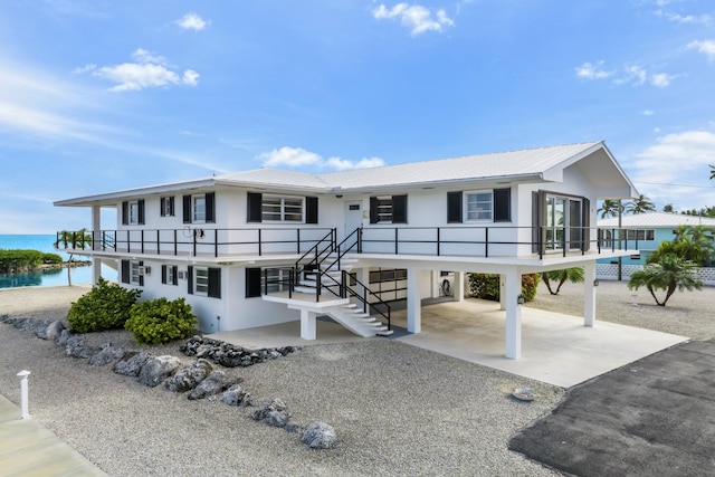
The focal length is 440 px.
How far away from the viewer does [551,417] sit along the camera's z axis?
880cm

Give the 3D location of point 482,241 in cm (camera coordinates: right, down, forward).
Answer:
(391, 11, 1369)

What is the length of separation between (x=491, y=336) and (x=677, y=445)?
766 cm

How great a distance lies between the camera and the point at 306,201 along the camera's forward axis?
17.3m

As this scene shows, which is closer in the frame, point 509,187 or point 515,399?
point 515,399

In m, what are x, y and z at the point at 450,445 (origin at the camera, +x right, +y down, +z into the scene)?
(1.61, 3.58, 7.54)

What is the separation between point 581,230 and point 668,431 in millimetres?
10044

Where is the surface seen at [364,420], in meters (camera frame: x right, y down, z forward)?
(0.14, 3.57, 8.55)

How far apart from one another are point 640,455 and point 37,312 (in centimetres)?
2428

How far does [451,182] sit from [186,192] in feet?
33.4

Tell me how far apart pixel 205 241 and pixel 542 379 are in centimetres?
1216

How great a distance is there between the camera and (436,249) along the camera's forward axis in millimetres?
15023

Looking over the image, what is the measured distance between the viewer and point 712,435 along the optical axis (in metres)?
8.05

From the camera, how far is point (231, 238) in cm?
1531

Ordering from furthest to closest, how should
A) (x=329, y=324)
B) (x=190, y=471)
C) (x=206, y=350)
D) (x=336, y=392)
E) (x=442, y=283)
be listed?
(x=442, y=283) > (x=329, y=324) > (x=206, y=350) > (x=336, y=392) > (x=190, y=471)

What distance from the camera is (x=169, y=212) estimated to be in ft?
60.0

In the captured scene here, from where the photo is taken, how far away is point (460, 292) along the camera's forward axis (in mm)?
22359

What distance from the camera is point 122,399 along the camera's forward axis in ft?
32.6

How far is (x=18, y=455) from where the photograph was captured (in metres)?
7.46

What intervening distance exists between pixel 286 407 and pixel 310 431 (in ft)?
4.90

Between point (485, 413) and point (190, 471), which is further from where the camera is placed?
point (485, 413)

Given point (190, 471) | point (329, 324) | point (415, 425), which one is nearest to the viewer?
point (190, 471)
